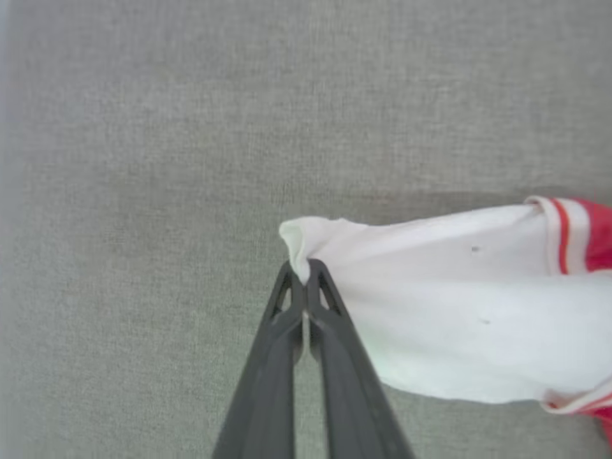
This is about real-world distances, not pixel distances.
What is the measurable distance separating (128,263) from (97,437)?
10.7 centimetres

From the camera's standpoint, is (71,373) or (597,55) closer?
(597,55)

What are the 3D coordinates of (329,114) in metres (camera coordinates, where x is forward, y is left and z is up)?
(0.165, -0.013, 0.061)

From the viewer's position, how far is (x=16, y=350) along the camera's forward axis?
0.189 meters

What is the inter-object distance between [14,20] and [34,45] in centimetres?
2.6

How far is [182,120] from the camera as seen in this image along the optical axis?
0.568 feet

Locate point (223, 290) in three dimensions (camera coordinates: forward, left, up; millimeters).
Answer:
(173, 45, -33)

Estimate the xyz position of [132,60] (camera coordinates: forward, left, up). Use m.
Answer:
(0.175, 0.100, 0.097)

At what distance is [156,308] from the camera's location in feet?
0.583

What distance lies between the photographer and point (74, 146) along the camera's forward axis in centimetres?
18.1

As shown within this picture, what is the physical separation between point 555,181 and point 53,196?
0.279 metres

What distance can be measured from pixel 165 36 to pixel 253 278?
0.145 metres

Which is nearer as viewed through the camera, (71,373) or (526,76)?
(526,76)

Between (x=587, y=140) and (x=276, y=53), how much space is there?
0.169m

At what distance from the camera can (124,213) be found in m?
0.178

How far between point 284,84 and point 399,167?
76 mm

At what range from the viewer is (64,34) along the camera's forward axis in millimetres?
181

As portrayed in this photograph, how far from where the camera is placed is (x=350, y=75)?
164 mm

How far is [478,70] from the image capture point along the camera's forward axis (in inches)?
6.21

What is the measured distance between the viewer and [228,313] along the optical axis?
0.568ft
